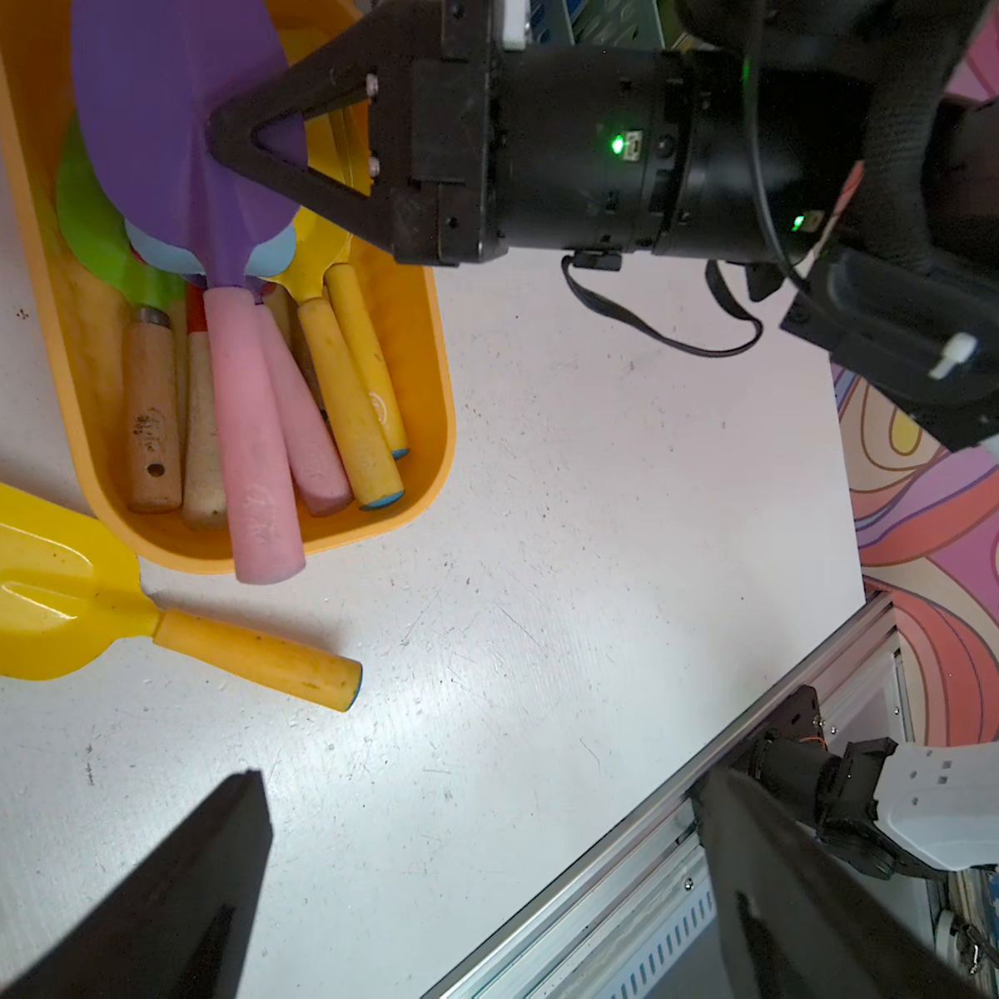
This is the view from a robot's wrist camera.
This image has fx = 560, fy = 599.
Right or left: which way to slide the gripper toward the yellow shovel at pixel (5,584)?
left
How far must the end effector move forward until its tips are level with the yellow shovel at pixel (5,584)?
around 134 mm
which way in the cam pic up or down so the jaws face the purple shovel at pixel (166,57)
up
